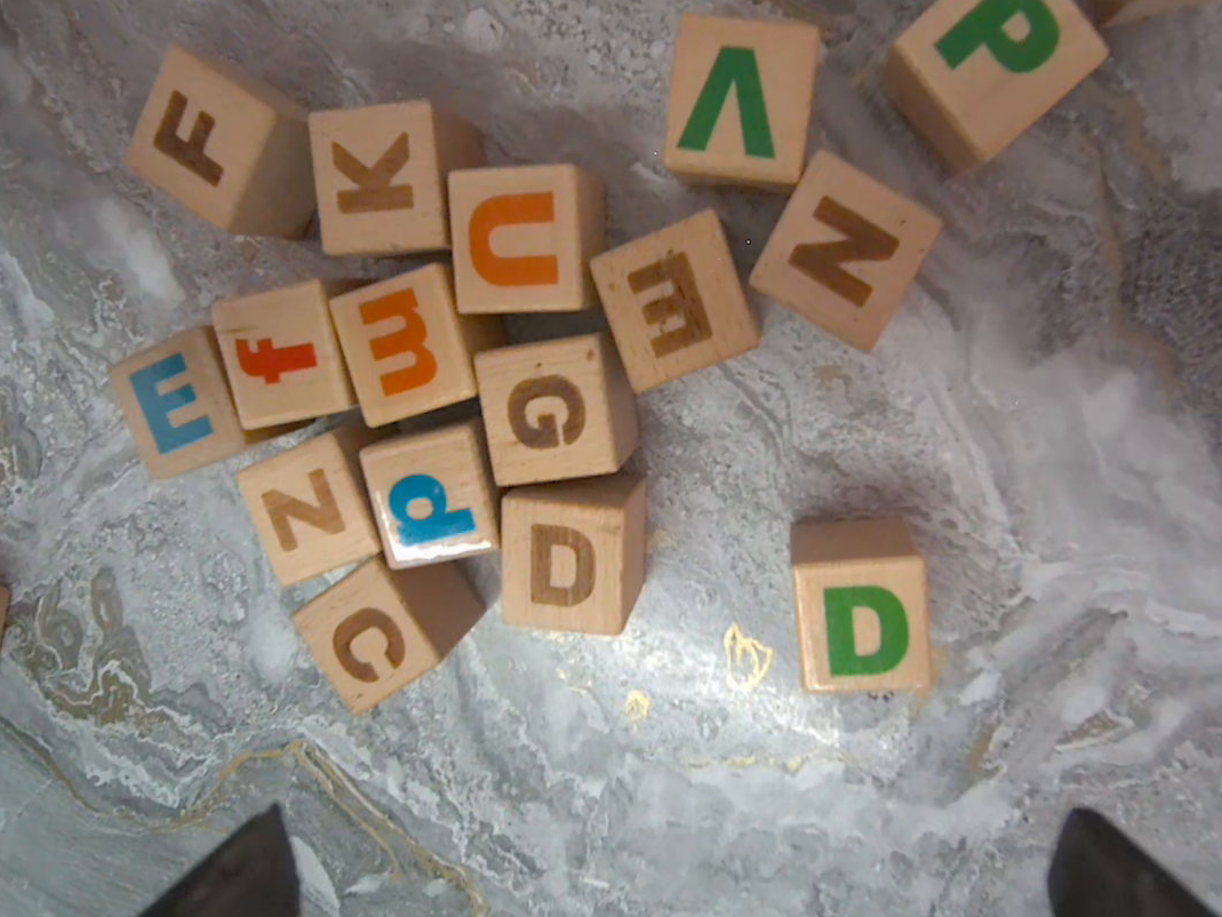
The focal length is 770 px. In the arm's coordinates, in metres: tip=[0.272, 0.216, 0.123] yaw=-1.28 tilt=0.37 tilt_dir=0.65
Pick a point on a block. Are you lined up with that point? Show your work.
Block: pixel (999, 48)
Spot straight below the gripper: (720, 570)
Error right in the image ≈ 0.054 m
Error up in the image ≈ 0.111 m
Image right, in the arm's axes = (cos(yaw), sin(yaw)) = (cos(-1.28), sin(-1.28)) = (0.287, -0.958)
Image up, in the arm's axes = (-sin(yaw), cos(yaw)) = (0.958, 0.287)
Move = error right × image right + error up × image up = 0.054 × (0.287, -0.958) + 0.111 × (0.958, 0.287) = (0.122, -0.020) m
Goal = tip + move = (0.272, 0.216) + (0.122, -0.020) = (0.394, 0.196) m
Distance to move = √(0.122² + (-0.020)²) = 0.124 m
Lined up (within 0.02 m)? 0.124 ≥ 0.02, so no
